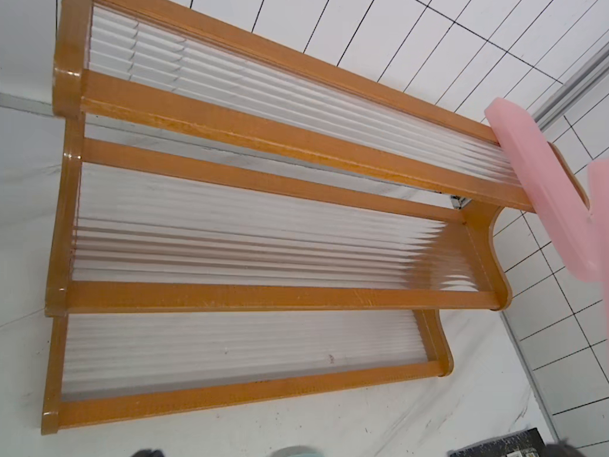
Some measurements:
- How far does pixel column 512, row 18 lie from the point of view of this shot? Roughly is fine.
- Approx. 59 centimeters.
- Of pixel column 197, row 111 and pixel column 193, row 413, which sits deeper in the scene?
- Pixel column 193, row 413.
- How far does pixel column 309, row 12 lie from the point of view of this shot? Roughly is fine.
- Approx. 52 centimeters.
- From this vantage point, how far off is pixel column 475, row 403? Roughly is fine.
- Approx. 60 centimeters.
